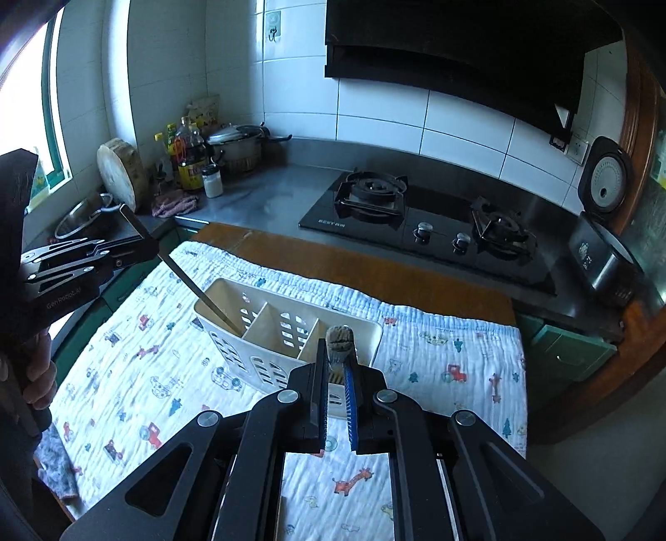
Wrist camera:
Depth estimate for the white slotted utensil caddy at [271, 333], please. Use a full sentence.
From where the picture was taken, the white slotted utensil caddy at [271, 333] is about 29.6 cm away.

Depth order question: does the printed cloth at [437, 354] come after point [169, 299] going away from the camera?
no

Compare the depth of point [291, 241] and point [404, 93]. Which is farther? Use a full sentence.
Between point [291, 241] and point [404, 93], the object deeper in the scene is point [404, 93].

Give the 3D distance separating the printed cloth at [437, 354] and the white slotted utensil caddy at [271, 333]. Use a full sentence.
Going straight from the printed cloth at [437, 354] to the white slotted utensil caddy at [271, 333] covers 25.8 cm.

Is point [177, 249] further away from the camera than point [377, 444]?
yes

